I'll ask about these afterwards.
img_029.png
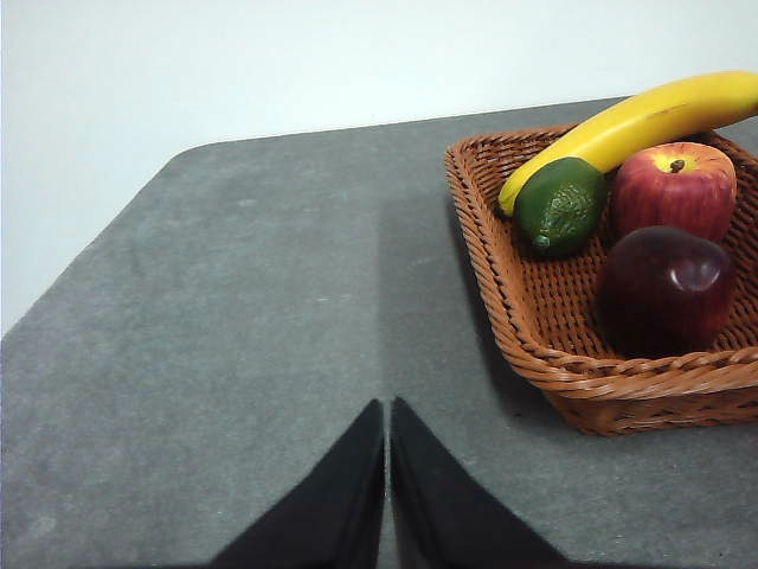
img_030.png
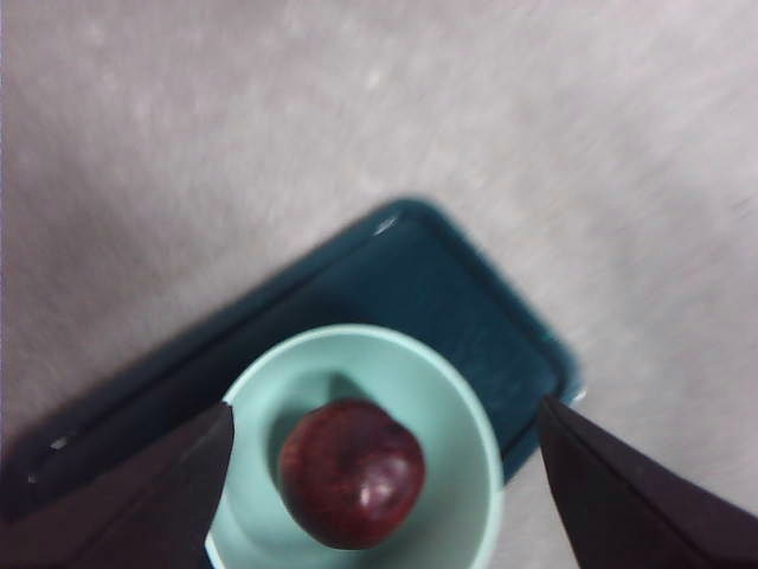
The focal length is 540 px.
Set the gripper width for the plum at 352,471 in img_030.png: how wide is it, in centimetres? 6.0
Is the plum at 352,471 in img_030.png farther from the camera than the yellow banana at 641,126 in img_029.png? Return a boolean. false
